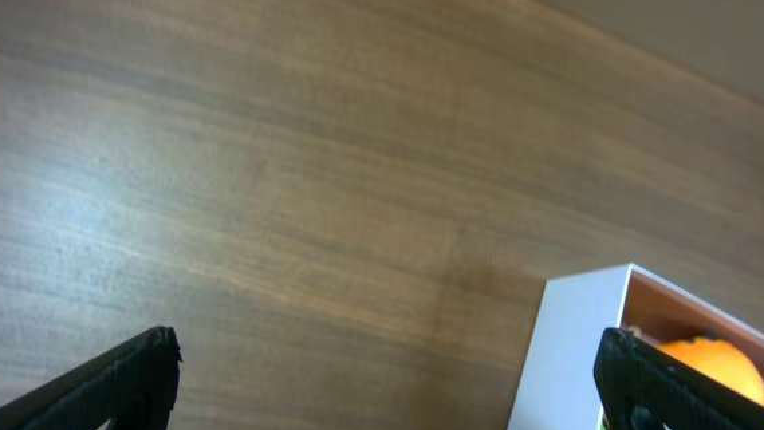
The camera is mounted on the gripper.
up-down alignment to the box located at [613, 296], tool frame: 4.5 inches down.
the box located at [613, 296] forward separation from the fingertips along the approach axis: 6.2 inches.
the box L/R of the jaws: Right.
